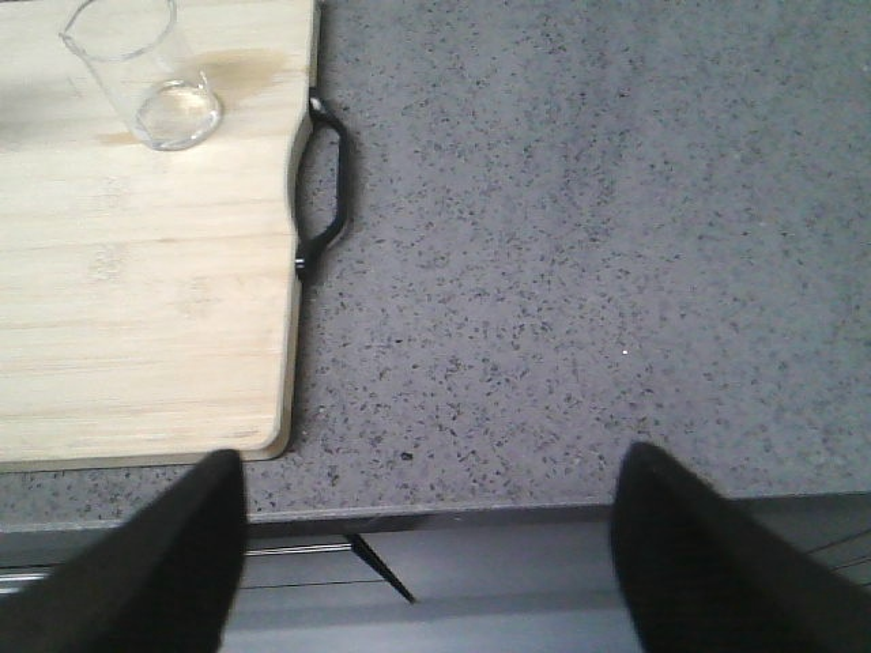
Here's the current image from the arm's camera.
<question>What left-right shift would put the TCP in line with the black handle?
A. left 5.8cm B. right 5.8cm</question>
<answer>A</answer>
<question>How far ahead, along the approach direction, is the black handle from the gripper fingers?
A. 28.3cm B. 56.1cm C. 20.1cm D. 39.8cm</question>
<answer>C</answer>
